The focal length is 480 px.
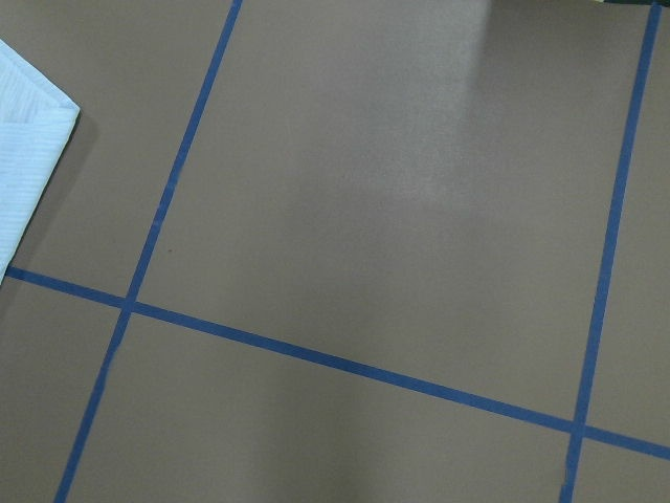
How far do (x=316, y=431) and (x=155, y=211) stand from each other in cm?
24.7

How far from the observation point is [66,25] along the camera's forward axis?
0.501m

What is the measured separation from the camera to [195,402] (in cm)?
41.6

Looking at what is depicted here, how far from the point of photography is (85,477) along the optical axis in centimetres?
40.9

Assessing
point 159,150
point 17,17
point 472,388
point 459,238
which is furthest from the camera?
point 17,17

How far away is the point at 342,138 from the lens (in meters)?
0.458

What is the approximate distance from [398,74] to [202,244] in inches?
9.71

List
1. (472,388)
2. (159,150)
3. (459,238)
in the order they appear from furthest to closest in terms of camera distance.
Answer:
(159,150) → (459,238) → (472,388)

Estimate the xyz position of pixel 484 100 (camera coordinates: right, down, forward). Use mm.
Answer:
(140, -142, 458)

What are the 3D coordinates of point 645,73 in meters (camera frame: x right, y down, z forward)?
(0.291, -0.166, 0.454)

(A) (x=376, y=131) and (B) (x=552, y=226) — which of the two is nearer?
(B) (x=552, y=226)

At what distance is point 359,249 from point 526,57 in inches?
9.72

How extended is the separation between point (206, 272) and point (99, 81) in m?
0.230

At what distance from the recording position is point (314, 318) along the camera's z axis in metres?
0.425

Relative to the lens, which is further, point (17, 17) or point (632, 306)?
point (17, 17)

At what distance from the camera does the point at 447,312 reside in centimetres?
42.0

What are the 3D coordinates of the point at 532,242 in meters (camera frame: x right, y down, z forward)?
(0.173, -0.006, 0.428)

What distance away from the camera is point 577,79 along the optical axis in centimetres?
45.6

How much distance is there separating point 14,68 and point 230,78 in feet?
0.748

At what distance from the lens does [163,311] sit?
43.4cm

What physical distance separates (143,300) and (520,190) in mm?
355

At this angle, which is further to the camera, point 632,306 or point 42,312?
point 42,312

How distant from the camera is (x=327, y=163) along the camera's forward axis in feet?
1.488
